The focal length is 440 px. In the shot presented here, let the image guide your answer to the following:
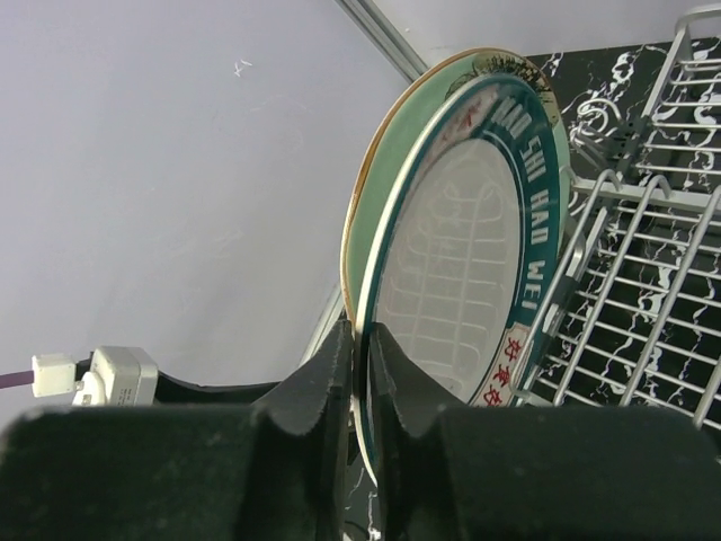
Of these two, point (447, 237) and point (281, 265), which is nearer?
point (447, 237)

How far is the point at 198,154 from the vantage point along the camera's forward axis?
580 mm

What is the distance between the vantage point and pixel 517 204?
0.746ft

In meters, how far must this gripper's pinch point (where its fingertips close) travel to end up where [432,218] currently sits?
0.07

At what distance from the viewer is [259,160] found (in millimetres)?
637

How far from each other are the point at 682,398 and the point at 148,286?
612 millimetres

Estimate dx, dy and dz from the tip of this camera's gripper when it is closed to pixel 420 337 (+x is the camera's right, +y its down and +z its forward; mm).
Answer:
(26, 8, 46)

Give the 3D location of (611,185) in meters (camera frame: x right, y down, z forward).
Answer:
(0.264, -0.096, 0.469)

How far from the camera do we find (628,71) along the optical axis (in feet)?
1.73

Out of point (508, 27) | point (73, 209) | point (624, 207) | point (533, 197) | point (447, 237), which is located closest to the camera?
point (447, 237)

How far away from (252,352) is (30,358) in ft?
0.97

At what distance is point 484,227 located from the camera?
0.21 meters

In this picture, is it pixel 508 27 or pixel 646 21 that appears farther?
pixel 508 27

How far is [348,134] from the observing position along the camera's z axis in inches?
28.62

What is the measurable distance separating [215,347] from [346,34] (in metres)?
0.52

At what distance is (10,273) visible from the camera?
483 mm

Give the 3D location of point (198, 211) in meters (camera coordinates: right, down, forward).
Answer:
(-0.227, -0.087, 0.601)

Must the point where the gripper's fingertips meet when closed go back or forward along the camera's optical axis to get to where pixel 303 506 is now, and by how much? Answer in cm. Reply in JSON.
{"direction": "back", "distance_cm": 9.4}

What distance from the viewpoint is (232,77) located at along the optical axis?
57.9cm

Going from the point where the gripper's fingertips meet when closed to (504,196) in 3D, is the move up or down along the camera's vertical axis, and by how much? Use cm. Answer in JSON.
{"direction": "up", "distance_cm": 5.8}

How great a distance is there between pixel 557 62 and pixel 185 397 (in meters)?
0.61

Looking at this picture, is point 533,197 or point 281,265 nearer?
point 533,197

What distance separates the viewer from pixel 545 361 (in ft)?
1.56

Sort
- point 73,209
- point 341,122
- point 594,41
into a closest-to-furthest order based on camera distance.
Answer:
point 73,209 → point 594,41 → point 341,122

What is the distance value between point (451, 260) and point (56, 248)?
19.63 inches

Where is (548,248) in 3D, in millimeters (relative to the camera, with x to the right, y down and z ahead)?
(103, -15, 249)

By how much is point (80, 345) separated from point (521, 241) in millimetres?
552
